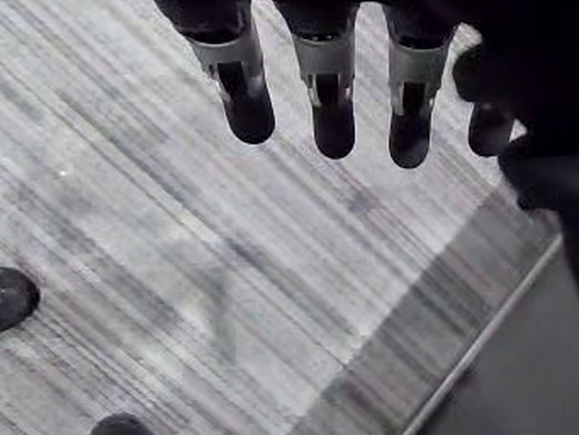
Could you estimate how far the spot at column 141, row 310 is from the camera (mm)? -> 607
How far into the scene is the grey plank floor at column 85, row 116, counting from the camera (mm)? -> 613
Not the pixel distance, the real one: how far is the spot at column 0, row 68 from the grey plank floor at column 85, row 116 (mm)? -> 99
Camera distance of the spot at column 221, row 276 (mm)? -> 612
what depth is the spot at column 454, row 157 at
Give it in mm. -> 632
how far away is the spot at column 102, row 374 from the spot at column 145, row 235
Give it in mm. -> 153
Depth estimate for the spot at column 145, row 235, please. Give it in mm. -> 609
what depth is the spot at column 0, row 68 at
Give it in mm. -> 617
